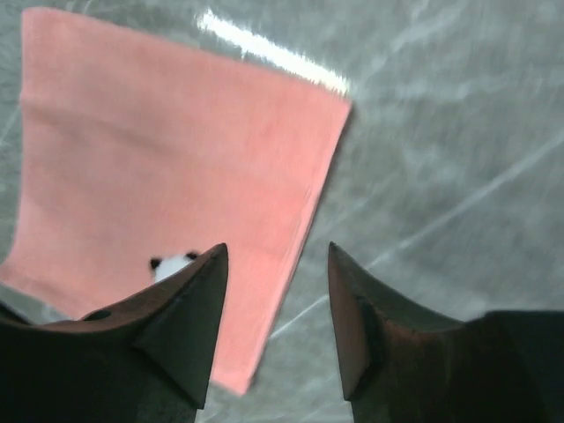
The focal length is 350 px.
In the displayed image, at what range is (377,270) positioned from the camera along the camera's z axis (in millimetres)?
245

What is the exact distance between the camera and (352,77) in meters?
0.23

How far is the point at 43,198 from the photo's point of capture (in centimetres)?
30.6

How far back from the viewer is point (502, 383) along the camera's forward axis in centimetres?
3.2

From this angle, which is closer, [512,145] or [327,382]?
[512,145]

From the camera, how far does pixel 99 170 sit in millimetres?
282

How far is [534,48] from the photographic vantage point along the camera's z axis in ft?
0.65

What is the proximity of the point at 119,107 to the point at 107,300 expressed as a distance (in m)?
0.17

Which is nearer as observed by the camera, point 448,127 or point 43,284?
point 448,127

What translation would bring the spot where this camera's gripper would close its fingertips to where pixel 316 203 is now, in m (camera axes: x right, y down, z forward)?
(0.025, -0.023, 0.095)

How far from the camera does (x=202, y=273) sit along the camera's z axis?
0.11 m

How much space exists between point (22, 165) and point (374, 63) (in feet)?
1.02

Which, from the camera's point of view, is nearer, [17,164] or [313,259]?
[313,259]

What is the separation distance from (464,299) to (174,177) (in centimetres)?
22.6

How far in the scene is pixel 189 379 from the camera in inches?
3.62

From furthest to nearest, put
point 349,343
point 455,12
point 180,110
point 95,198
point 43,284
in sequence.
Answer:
point 43,284
point 95,198
point 180,110
point 455,12
point 349,343

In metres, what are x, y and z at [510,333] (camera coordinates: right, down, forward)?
(0.021, 0.012, 0.032)

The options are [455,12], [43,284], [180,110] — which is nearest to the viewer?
[455,12]

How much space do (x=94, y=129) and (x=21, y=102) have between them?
80 mm

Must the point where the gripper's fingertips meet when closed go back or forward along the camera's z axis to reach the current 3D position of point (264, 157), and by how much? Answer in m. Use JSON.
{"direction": "forward", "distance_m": 0.095}

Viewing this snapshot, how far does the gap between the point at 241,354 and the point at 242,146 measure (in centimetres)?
17.0

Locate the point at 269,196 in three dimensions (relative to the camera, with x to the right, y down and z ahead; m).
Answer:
(-0.014, -0.010, 0.248)

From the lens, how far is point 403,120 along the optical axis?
22.2 centimetres

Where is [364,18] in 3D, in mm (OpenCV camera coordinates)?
(47, -120, 216)

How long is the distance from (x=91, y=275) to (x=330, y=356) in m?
0.22

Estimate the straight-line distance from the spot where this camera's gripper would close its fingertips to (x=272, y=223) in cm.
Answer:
10.3

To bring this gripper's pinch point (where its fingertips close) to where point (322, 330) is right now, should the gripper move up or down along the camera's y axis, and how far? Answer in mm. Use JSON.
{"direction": "down", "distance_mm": 74}
